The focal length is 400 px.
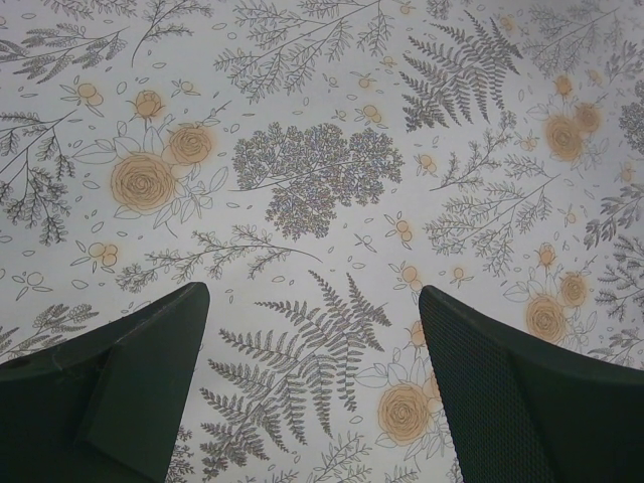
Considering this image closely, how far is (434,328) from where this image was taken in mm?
129

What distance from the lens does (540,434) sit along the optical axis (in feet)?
0.225

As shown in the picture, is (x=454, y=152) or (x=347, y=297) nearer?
(x=347, y=297)

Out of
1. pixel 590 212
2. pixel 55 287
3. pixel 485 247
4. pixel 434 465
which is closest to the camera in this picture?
pixel 55 287

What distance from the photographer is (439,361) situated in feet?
0.408

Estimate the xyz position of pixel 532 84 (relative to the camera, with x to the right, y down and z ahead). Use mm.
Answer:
(205, -151, 366)

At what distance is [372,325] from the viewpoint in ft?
0.922

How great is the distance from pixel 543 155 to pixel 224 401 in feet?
1.103

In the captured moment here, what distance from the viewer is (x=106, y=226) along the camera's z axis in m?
0.246

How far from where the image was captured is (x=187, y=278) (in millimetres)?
253

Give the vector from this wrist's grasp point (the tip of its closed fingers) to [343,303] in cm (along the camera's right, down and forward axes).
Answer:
(2.2, 2.3, 12.9)

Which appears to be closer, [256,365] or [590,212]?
[256,365]

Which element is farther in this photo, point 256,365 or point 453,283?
point 453,283

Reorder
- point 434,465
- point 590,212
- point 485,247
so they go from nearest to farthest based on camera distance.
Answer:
point 434,465
point 485,247
point 590,212

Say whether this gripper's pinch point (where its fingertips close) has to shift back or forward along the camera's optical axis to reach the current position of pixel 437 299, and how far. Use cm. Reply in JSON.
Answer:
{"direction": "back", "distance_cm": 2.2}

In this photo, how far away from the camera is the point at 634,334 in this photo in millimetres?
345

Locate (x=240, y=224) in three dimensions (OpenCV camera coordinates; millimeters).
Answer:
(-50, -14, 269)

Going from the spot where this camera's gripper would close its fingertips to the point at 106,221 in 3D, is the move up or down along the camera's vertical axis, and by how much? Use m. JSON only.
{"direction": "up", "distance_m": 0.033}

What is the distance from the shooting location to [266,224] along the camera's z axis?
0.273m

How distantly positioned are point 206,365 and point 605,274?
34.6cm

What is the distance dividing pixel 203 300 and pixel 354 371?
0.155 m

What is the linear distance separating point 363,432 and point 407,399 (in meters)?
0.038

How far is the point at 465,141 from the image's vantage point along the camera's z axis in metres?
0.332

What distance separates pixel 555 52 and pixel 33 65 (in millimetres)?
444

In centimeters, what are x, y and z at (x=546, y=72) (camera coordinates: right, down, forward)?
(22.3, -16.5, 37.3)

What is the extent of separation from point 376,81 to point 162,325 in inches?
10.97

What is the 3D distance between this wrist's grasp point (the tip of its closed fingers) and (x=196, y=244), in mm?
134
